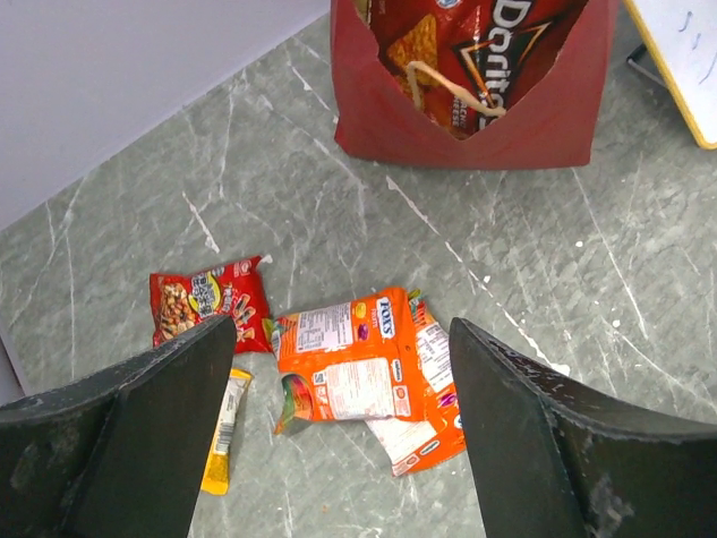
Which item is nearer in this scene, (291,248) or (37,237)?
(291,248)

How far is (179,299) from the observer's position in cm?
50.5

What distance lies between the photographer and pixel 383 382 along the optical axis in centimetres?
42.8

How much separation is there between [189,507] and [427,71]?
417 mm

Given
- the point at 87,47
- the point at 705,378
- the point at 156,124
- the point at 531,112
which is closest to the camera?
the point at 531,112

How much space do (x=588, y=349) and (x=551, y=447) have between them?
455mm

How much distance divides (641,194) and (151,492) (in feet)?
1.882

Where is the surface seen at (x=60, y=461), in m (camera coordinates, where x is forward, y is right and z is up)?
(0.064, -0.044, -0.028)

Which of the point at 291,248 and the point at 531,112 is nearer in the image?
the point at 531,112

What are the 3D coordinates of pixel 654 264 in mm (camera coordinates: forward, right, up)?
(483, 325, 5)

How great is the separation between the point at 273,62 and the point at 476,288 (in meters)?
0.426

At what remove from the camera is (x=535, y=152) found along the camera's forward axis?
1.491 feet

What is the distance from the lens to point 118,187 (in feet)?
1.970

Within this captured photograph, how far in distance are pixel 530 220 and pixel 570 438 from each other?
491mm

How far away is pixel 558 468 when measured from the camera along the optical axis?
0.215 feet

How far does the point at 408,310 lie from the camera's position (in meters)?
0.469

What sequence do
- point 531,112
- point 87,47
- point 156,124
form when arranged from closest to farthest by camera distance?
1. point 531,112
2. point 87,47
3. point 156,124

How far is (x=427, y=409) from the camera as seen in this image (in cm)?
43.3

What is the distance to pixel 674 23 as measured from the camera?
1.481ft

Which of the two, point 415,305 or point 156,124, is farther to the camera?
point 156,124

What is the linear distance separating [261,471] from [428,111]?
42.0 cm

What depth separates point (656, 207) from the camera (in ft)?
1.645

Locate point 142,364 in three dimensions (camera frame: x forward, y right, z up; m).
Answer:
(0.098, -0.048, -0.021)
